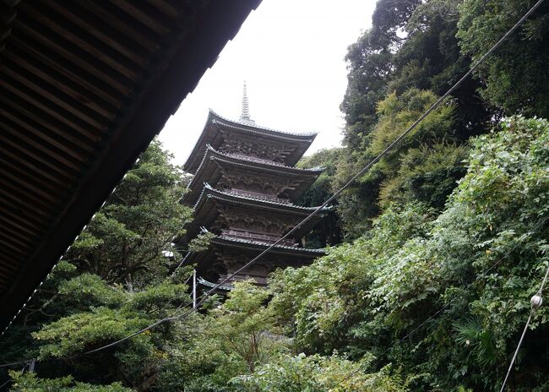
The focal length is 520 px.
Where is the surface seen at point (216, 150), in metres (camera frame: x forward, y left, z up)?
(20.27, 2.28, 1.78)

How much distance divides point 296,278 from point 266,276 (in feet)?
18.9

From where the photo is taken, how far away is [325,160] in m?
28.2

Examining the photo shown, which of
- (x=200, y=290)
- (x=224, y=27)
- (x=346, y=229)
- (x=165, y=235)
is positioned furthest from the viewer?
(x=346, y=229)

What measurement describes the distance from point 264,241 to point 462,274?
10.7 meters

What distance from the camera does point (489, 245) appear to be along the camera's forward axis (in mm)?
7902

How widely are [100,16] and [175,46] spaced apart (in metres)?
0.30

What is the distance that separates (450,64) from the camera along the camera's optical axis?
19.7 meters

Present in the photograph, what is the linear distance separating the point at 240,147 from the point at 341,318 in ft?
39.7

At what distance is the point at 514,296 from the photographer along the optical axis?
6.90m

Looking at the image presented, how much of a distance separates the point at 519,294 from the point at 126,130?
6128 millimetres

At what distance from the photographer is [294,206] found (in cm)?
1867

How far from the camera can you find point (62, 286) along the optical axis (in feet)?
32.0

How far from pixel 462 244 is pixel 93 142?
687 centimetres

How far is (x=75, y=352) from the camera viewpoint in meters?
8.71

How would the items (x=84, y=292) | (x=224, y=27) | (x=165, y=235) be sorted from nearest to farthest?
(x=224, y=27)
(x=84, y=292)
(x=165, y=235)

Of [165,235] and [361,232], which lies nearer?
[165,235]

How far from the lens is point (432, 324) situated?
8555mm

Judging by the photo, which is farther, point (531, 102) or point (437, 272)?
point (531, 102)

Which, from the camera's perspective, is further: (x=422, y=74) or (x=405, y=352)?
(x=422, y=74)

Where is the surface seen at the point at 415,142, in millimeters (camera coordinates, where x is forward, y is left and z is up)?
(17453, -4764, 1817)

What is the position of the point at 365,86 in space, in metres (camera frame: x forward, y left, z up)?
(23.20, -4.09, 4.93)

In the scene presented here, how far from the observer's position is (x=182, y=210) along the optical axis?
1355 centimetres
